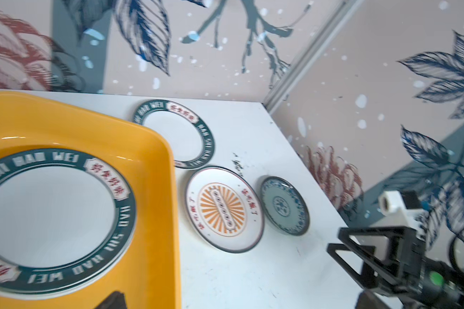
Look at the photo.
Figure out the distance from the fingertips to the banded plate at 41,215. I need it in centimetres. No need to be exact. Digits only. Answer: 31
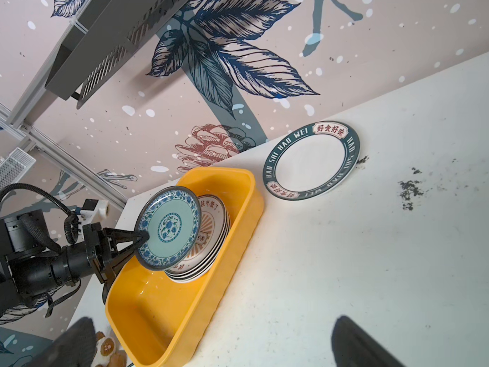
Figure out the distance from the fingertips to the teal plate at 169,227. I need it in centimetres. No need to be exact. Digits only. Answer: 37
